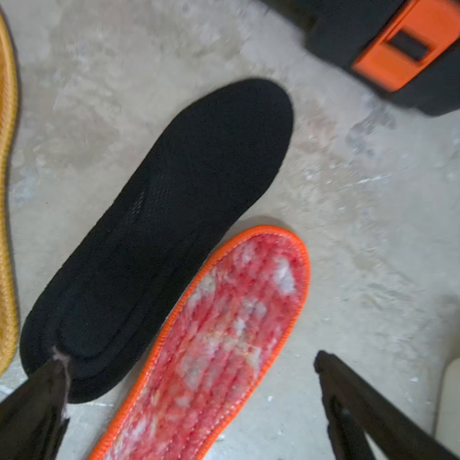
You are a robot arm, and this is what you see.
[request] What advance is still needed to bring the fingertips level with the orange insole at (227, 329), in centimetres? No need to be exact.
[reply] About 5cm along the axis.
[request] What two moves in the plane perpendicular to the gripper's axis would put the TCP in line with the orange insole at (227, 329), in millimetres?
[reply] Move the gripper 19mm to the right and 40mm down.
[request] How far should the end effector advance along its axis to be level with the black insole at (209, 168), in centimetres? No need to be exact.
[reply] About 11cm along the axis.
